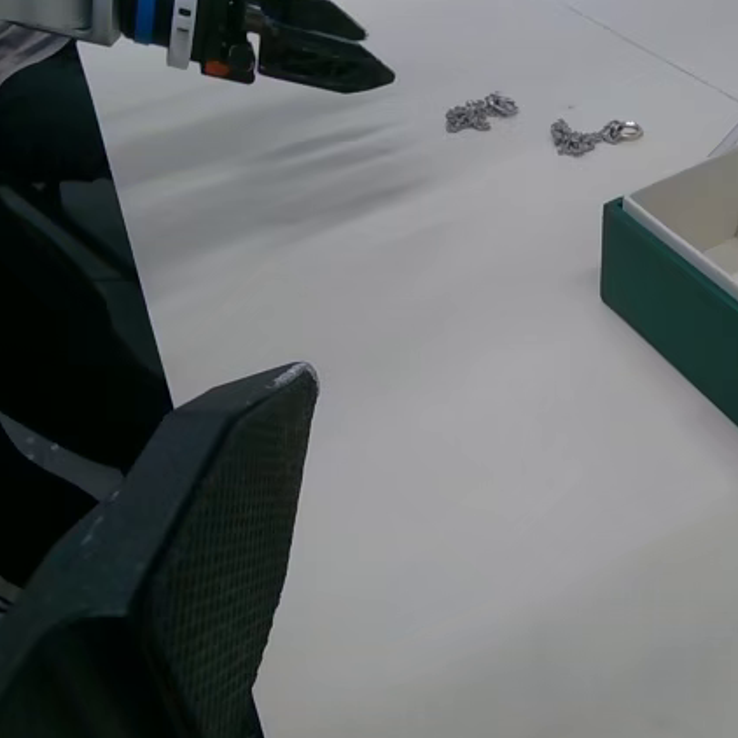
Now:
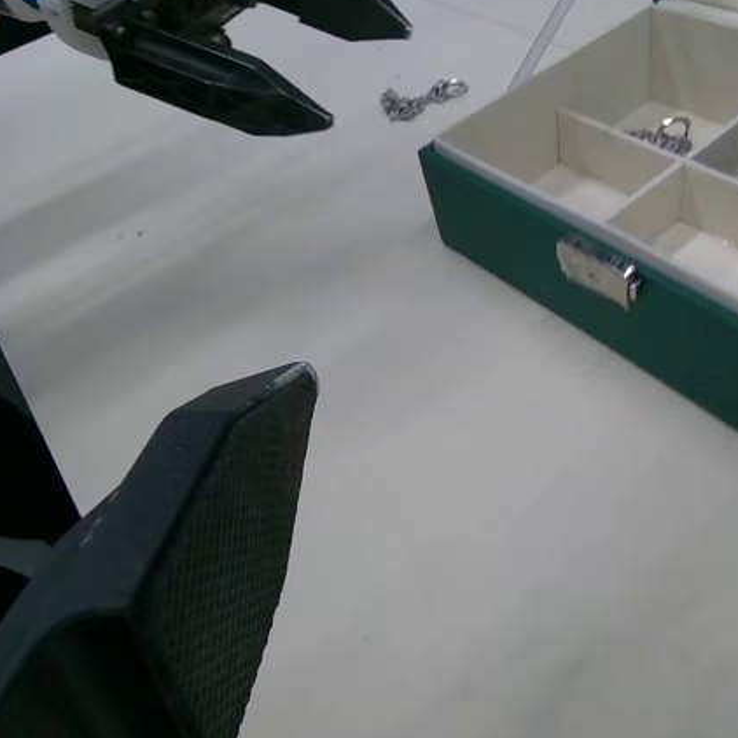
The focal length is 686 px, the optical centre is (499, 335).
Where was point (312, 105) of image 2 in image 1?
moved
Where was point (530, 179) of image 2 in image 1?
[705, 249]
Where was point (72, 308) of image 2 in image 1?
[221, 285]
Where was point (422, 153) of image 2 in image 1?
[607, 206]
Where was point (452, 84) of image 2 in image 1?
[626, 127]
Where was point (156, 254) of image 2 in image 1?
[308, 246]
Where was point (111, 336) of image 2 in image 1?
[253, 323]
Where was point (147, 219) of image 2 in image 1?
[304, 208]
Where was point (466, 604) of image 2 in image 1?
[583, 711]
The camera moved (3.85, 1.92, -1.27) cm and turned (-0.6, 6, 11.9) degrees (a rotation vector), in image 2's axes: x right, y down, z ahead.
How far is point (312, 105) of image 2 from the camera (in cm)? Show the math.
Same point in image 1: it moved, so can't triangulate
Depth ≈ 24.8 cm
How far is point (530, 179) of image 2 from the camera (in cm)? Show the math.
Same point in image 1: (705, 249)
Lens distortion: small
Without the rotation = (705, 249) rotated by (0.6, -6, -11.9) degrees = (607, 211)
Shift in x = 607 - 530 = 77 px
Pixels from centre = 607 - 499 = 108 px
Depth = (focal length * move right - pixels from centre * move ahead) / shift = (686 * 3.85 - 108 * (-1.27)) / 77 = (2641.1 - (-137.16)) / 77 = 2778.26 / 77 = 36.1 cm
